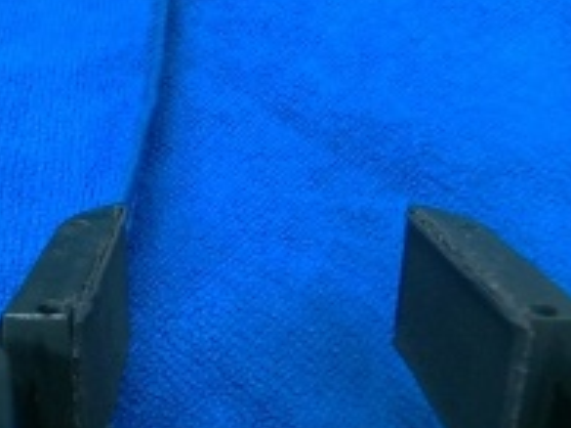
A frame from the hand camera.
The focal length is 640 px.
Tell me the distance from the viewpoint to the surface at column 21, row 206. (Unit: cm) Approximately 13.5 centimeters.
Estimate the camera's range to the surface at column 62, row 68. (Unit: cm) It's roughly 16.2 centimeters from the lens.
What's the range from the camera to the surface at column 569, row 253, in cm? Roughly 14.0 centimeters from the viewpoint.
